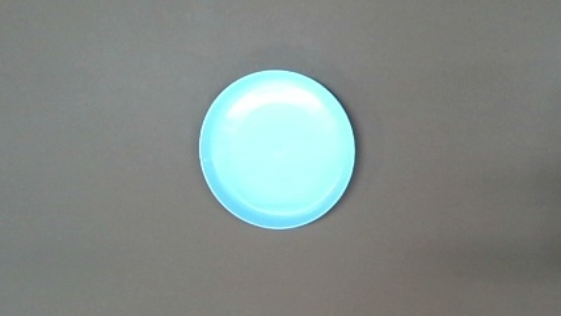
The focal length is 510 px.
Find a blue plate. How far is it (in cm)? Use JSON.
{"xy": [277, 137], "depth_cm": 60.6}
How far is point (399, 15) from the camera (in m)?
0.575
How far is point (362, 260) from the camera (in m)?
0.629
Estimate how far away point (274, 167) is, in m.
0.613
